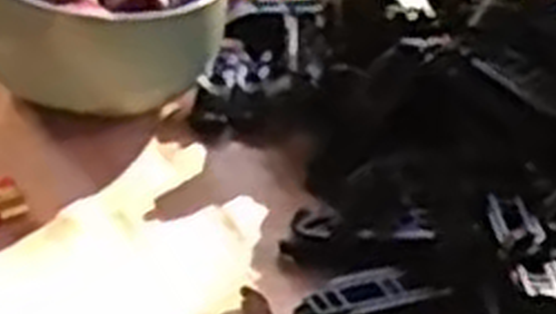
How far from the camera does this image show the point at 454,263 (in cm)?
52.2

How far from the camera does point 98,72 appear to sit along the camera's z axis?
22.50 inches

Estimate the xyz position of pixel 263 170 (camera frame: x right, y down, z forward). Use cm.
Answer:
(-0.7, 0.6, 58.7)

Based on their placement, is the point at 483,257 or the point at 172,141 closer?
the point at 483,257

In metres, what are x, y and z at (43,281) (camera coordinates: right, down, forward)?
(-0.093, 0.050, 0.500)

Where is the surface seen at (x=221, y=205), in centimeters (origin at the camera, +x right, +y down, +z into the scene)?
(-2.5, 2.2, 55.9)

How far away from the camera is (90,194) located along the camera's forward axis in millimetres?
551

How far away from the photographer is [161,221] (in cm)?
54.2

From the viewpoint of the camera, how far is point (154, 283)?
0.505m

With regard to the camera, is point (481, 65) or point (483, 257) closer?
point (483, 257)

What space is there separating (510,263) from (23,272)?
0.190 m

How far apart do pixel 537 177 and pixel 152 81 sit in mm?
175

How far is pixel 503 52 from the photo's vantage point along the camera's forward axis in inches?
23.23

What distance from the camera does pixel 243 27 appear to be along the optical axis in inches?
25.94

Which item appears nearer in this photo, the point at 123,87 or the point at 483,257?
the point at 483,257

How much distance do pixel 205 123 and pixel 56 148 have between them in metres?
0.075

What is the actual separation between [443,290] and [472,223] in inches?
1.36

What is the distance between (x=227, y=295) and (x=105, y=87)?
0.128 metres

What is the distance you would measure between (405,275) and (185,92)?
0.497 ft

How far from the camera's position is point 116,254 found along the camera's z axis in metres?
0.517

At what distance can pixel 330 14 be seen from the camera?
615 millimetres
